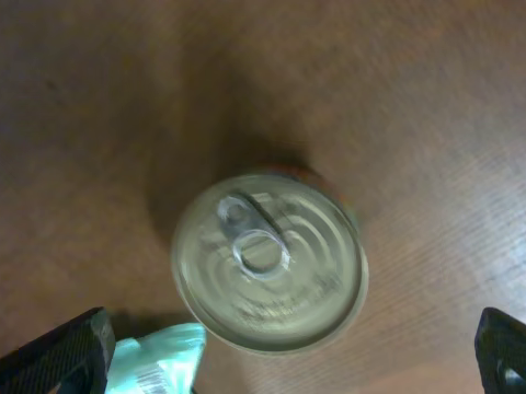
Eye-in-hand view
> Along the approach direction, how far must the gripper still advance to reach the can (metres)?
0.042
> How far must the arm move sideways so the gripper is aligned with the can (metres)?
left: 0.010
